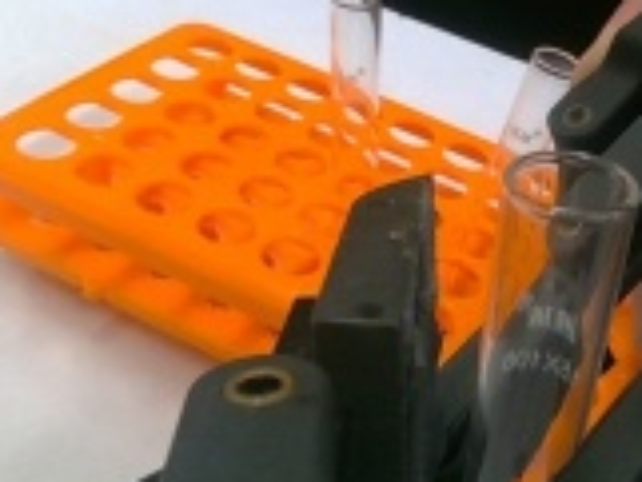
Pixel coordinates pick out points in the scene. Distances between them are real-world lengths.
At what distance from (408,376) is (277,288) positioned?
0.572ft

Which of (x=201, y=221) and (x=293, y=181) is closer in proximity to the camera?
(x=201, y=221)

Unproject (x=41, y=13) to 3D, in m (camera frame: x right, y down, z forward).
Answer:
(-0.134, -0.112, 0.451)

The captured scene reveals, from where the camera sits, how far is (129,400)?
276mm

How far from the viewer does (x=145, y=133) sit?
0.998 feet

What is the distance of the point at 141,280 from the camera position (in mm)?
287

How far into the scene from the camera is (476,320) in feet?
0.826

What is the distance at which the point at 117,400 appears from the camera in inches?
10.85

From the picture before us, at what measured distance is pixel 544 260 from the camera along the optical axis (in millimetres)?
86

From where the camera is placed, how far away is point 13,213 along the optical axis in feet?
0.984

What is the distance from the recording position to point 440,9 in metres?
1.170

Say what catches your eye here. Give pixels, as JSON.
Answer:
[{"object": "clear glass test tube", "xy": [552, 304]}]

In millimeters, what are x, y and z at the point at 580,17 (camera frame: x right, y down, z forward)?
(329, -284, 1062)

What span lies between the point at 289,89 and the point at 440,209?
0.280ft

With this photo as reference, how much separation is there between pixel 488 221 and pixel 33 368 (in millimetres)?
151

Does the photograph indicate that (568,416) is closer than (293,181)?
Yes

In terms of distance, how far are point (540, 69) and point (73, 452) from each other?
17.1 centimetres

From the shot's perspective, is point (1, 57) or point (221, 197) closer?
point (221, 197)
